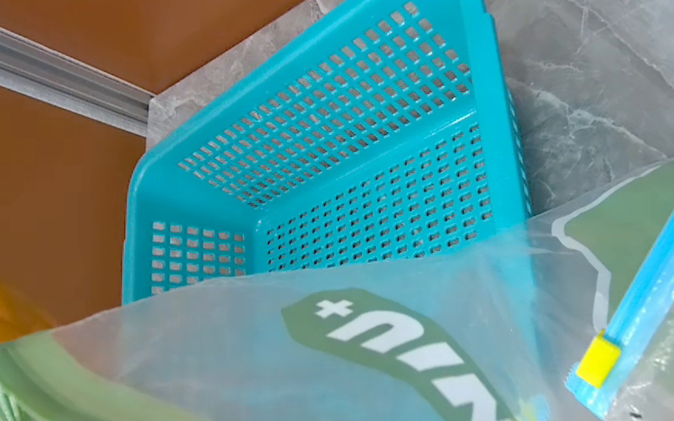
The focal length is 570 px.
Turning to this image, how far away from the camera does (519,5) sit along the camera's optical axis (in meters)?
0.40

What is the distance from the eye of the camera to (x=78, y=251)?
74.5cm

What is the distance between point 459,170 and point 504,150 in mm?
144

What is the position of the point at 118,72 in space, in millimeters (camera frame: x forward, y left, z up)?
(777, 250, 149)

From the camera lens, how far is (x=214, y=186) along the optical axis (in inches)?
20.81

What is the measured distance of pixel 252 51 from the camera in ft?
2.12

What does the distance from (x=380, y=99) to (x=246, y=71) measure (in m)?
0.26

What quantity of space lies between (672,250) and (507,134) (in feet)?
0.50

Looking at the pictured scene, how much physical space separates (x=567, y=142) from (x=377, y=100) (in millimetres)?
137

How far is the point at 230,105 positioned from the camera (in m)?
0.44

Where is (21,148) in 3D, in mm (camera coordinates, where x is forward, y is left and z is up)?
(732, 339, 58)

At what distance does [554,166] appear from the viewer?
0.35 meters

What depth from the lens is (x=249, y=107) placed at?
0.44m

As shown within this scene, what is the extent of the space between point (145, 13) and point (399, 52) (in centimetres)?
38.4

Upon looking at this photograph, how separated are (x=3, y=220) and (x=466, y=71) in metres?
0.55

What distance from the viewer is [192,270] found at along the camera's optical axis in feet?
1.71

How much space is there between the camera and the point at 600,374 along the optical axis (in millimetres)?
120

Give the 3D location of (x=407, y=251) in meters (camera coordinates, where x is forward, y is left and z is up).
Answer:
(0.419, -0.054, -0.029)
